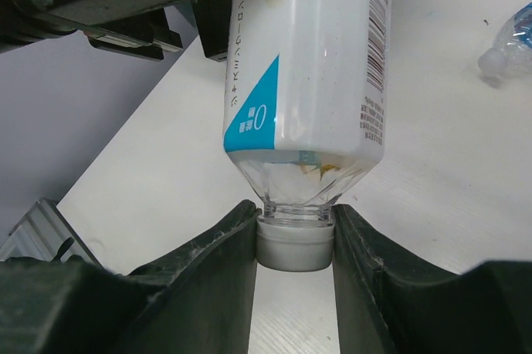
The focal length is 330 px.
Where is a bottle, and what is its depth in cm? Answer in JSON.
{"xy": [304, 106], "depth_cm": 10.1}
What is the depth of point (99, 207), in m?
0.599
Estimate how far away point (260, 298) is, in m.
0.423
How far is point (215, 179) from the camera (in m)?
0.532
